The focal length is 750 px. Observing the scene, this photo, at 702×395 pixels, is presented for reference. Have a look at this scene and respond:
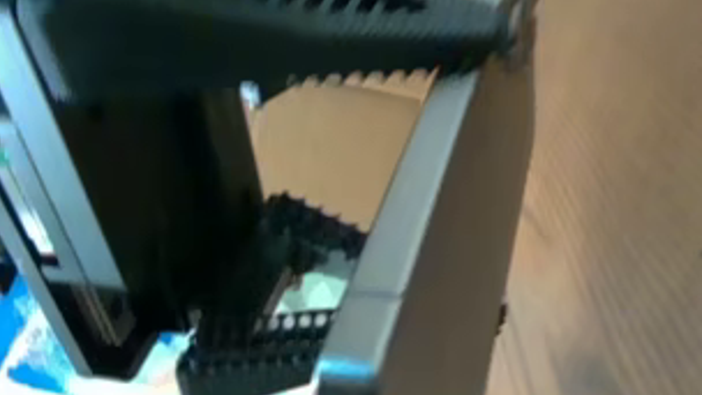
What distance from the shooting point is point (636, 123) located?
33.8 centimetres

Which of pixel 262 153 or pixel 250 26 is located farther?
pixel 262 153

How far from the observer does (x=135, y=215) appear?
6.57 inches

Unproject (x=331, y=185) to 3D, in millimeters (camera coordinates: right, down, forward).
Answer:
(-19, -13, 887)

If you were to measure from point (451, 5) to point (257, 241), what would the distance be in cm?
10.4

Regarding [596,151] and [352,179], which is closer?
[596,151]

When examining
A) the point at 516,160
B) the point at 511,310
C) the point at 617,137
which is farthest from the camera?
the point at 511,310

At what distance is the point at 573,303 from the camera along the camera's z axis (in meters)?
0.38

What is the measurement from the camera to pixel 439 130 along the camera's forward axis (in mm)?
120

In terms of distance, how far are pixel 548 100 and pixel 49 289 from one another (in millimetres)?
358

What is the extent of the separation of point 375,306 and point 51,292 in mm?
101

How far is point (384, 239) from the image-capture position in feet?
0.34

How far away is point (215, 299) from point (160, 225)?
0.03 meters

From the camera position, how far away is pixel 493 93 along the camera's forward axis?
5.63 inches

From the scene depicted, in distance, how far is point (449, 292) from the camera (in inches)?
4.59

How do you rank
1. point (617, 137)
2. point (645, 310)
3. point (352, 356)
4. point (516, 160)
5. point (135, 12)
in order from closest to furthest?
point (352, 356) < point (135, 12) < point (516, 160) < point (645, 310) < point (617, 137)

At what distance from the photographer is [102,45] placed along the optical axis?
0.13 m

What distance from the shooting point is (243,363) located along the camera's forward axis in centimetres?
18.5

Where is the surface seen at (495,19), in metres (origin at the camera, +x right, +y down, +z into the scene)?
(0.027, -0.033, 0.138)

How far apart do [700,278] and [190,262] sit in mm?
183

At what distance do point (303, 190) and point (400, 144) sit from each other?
0.410ft

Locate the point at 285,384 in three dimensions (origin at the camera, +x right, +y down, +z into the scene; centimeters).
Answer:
(-1.5, 4.5, 18.5)

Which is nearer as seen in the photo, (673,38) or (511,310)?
(673,38)
